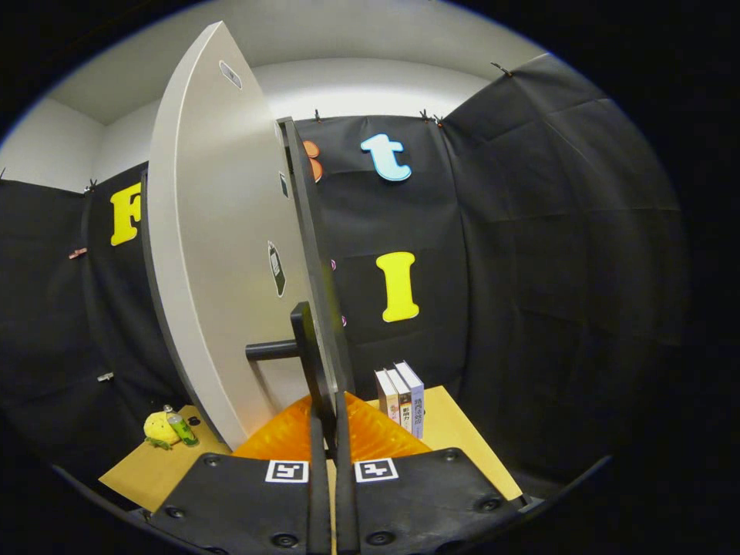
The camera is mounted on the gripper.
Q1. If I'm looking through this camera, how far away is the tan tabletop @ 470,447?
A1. 47.6 centimetres

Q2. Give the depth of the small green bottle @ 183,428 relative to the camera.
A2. 47.8 centimetres

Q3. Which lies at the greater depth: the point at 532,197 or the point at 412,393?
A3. the point at 532,197

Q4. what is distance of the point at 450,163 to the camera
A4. 95.0 centimetres

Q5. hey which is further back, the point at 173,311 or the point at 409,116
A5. the point at 409,116

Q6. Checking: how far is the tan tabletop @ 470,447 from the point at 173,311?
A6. 72.4 centimetres

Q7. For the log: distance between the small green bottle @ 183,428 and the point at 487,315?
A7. 118.9 centimetres

